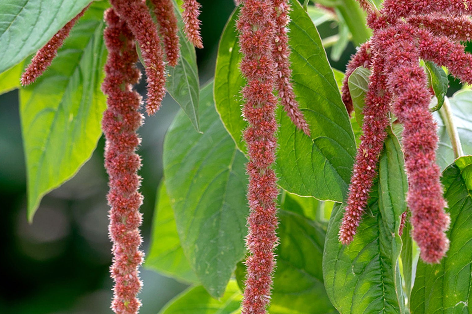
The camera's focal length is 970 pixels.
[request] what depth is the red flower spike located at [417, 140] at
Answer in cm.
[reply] 32.4 centimetres
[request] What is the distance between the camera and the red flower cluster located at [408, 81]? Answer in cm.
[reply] 33.5 centimetres
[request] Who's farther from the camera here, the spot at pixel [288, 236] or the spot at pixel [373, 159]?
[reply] the spot at pixel [288, 236]
